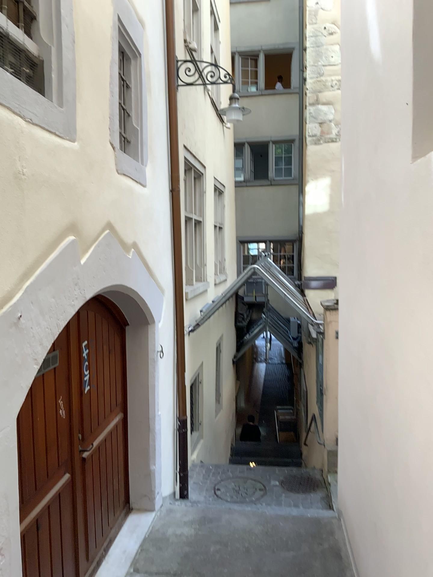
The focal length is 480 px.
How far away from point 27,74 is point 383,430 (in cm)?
257

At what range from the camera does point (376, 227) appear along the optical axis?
9.48ft

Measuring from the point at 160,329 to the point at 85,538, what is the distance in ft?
5.97

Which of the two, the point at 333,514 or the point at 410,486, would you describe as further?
the point at 333,514

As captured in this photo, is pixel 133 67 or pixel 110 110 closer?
pixel 110 110

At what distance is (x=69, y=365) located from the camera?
124 inches

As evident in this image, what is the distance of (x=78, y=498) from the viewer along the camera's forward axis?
334 centimetres

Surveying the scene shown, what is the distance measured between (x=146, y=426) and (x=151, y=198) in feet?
6.87

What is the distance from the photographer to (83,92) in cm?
270

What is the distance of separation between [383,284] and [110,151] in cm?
189

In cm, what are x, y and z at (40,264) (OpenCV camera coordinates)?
(-81, -11, 222)

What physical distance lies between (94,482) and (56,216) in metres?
2.25

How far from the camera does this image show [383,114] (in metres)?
2.71

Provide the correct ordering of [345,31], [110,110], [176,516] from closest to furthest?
[110,110] < [345,31] < [176,516]

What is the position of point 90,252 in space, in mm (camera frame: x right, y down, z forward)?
(-747, -202, 2830)

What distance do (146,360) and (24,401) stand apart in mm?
1944

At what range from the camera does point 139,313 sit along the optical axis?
4.12m

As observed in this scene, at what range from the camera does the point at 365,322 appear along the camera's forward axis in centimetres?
323

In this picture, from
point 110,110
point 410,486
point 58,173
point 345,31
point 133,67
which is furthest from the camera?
point 345,31

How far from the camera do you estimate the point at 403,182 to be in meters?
2.20

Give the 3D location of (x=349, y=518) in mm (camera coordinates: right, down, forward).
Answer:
(1028, 1802, 3744)

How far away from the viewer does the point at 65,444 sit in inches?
122

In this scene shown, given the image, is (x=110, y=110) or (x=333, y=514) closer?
(x=110, y=110)
